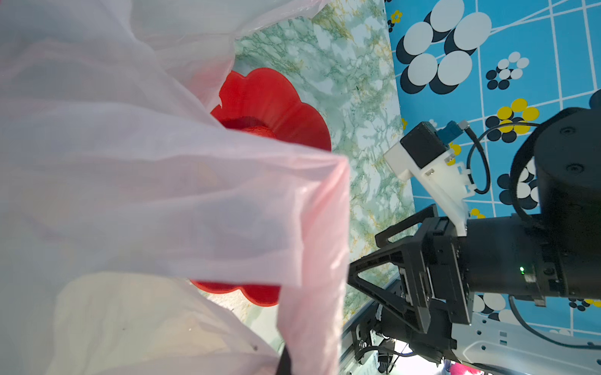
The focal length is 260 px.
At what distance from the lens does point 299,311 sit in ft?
0.28

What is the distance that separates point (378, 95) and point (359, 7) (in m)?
0.20

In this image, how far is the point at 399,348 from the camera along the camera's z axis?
51.4 cm

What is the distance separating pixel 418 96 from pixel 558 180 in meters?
0.67

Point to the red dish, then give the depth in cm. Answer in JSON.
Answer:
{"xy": [271, 99], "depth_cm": 32.5}

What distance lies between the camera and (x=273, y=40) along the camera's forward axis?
1.288 ft

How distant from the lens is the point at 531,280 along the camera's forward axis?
0.592ft

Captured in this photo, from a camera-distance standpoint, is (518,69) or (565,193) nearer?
(565,193)

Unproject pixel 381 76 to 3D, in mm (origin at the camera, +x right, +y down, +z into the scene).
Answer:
(205, -266, 646)

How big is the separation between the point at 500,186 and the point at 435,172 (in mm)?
554

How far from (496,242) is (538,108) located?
56.1 centimetres

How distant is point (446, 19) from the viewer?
655 mm

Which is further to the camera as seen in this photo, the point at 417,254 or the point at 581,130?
the point at 417,254

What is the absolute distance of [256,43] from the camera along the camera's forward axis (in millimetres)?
367

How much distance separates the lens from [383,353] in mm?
525

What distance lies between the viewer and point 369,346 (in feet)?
1.59

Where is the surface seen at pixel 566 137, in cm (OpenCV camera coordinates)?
(15.2, -2.6, 14.5)

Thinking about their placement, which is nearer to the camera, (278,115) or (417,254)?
(417,254)
